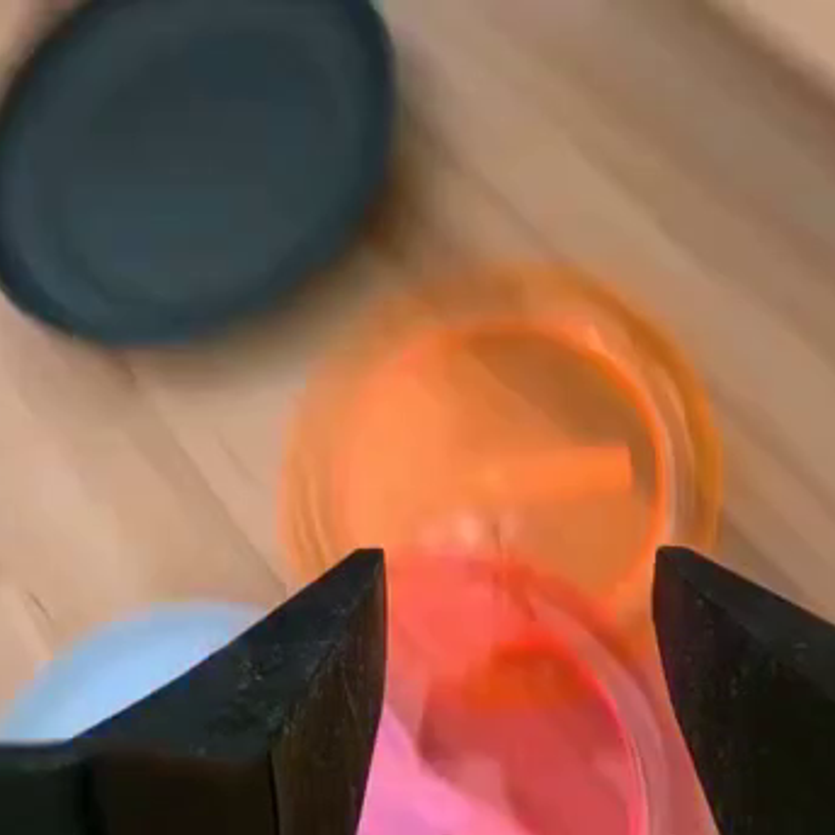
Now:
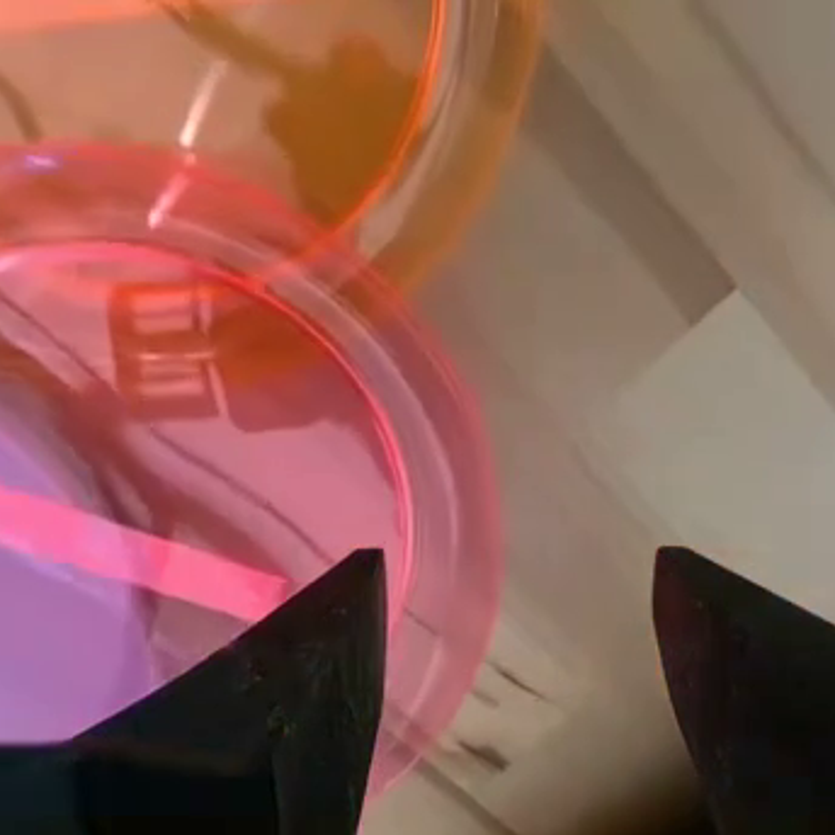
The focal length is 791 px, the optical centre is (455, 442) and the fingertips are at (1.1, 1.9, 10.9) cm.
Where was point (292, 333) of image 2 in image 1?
[571, 669]
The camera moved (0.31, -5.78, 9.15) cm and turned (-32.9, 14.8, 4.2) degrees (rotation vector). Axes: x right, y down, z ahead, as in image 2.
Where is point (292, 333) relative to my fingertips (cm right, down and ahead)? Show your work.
Same point in image 1: (571, 669)
Lens distortion: small
Corrected for the turn = (571, 669) rotated by (32.9, -14.8, -4.2) degrees = (359, 198)
Parallax in y = 198 - 333 = -135 px
Pixels from centre = 198 - 442 = -244 px
Depth = (focal length × move down - pixels from centre × move ahead) / parallax = (791 × (-5.78) - (-244) × 9.15) / (-135) = (-4571.98 - (-2232.6)) / (-135) = -2339.38 / (-135) = 17.3 cm
Right of the camera = (x - centre x) × depth / focal length = (292 - 455) × 17.3 / 791 = -3.6 cm
Down from the camera = (y - centre y) × depth / focal length = (333 - 442) × 17.3 / 791 = -2.4 cm
Offset = (right, down, depth) - fingertips = (-3.6, -2.4, 17.3) - (1.1, 1.9, 10.9) = (-4.7, -4.3, 6.4) cm
If I closed now, would that point be between the fingertips? no
